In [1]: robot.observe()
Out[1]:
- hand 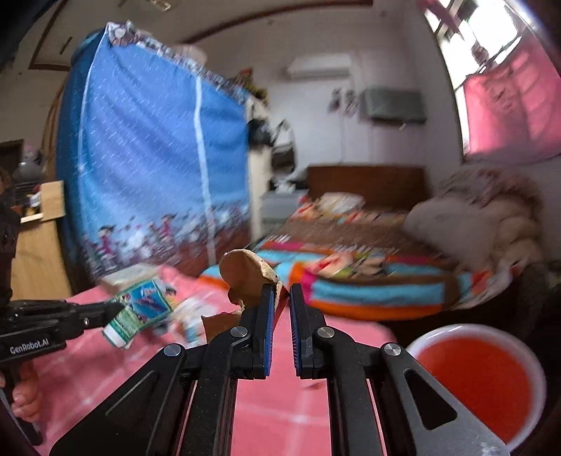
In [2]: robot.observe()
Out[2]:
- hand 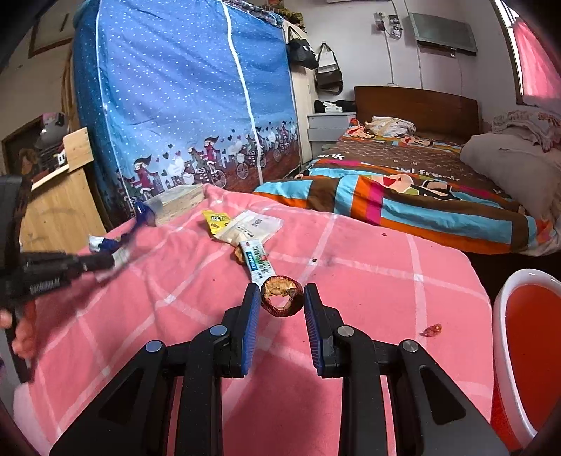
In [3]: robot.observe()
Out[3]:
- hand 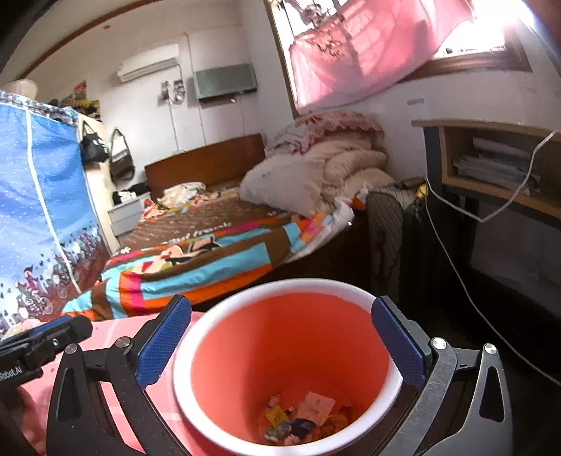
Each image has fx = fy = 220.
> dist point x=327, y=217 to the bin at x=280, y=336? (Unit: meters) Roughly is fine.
0.44m.
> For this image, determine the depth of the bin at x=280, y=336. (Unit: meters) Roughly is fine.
0.35m.
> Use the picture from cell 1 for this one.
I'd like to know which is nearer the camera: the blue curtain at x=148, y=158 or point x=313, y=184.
The blue curtain at x=148, y=158.
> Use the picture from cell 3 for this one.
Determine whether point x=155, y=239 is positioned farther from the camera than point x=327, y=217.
Yes.
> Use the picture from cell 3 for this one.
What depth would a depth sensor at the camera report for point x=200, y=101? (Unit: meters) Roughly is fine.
2.05m.
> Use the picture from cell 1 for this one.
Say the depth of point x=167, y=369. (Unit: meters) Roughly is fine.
0.05m.
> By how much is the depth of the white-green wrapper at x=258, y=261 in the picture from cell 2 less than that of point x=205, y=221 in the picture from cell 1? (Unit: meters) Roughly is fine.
1.07m.
